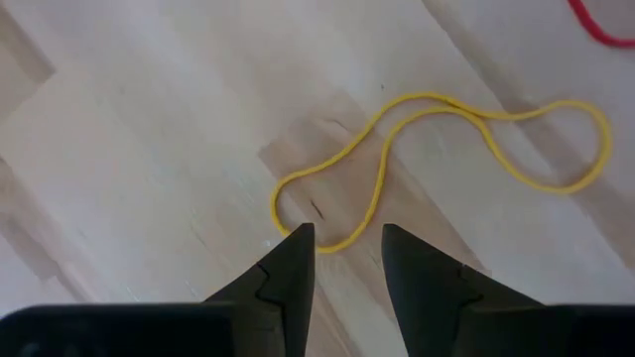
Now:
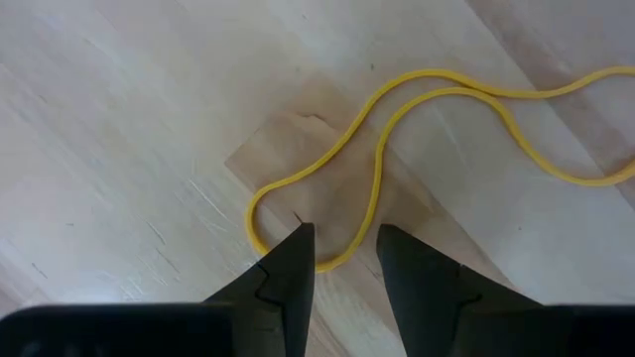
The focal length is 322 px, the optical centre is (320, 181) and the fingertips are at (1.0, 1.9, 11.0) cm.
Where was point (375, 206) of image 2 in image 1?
[377, 198]
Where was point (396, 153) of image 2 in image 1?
[397, 155]
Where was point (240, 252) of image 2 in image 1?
[263, 232]
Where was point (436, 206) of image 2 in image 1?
[428, 201]
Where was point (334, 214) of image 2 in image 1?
[343, 203]
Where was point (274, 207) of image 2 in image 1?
[294, 194]
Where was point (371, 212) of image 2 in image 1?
[374, 203]
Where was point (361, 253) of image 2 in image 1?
[363, 238]
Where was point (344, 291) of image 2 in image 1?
[347, 270]
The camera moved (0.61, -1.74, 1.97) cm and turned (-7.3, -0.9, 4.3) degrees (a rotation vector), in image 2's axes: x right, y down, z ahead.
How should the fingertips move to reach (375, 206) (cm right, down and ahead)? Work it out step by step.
Match in image 1: (377, 198)
Lens distortion: small
Corrected for the turn = (377, 198) rotated by (7.3, 0.9, -4.3) degrees = (382, 152)
Parallax in y = 152 - 206 = -54 px
Pixels from centre = 152 - 181 = -29 px
Depth = (focal length * move down - pixels from centre * move ahead) / parallax = (322 * (-1.74) - (-29) * 1.97) / (-54) = (-560.28 - (-57.13)) / (-54) = -503.15 / (-54) = 9.3 cm
Right of the camera = (x - centre x) * depth / focal length = (375 - 320) * 9.3 / 322 = 1.6 cm
Down from the camera = (y - centre y) * depth / focal length = (206 - 181) * 9.3 / 322 = 0.7 cm
Offset = (right, down, depth) - fingertips = (1.6, 0.7, 9.3) - (1.0, 1.9, 11.0) = (0.6, -1.2, -1.7) cm
Between the fingers? maybe
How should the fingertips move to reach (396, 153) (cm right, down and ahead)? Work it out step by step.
Match in image 1: (397, 155)
Lens distortion: small
Corrected for the turn = (397, 155) rotated by (7.3, 0.9, -4.3) degrees = (400, 107)
Parallax in y = 107 - 153 = -46 px
Pixels from centre = 107 - 181 = -74 px
Depth = (focal length * move down - pixels from centre * move ahead) / parallax = (322 * (-1.74) - (-74) * 1.97) / (-46) = (-560.28 - (-145.78)) / (-46) = -414.5 / (-46) = 9.0 cm
Right of the camera = (x - centre x) * depth / focal length = (396 - 320) * 9.0 / 322 = 2.1 cm
Down from the camera = (y - centre y) * depth / focal length = (153 - 181) * 9.0 / 322 = -0.8 cm
Offset = (right, down, depth) - fingertips = (2.1, -0.8, 9.0) - (1.0, 1.9, 11.0) = (1.1, -2.7, -2.0) cm
Between the fingers? no
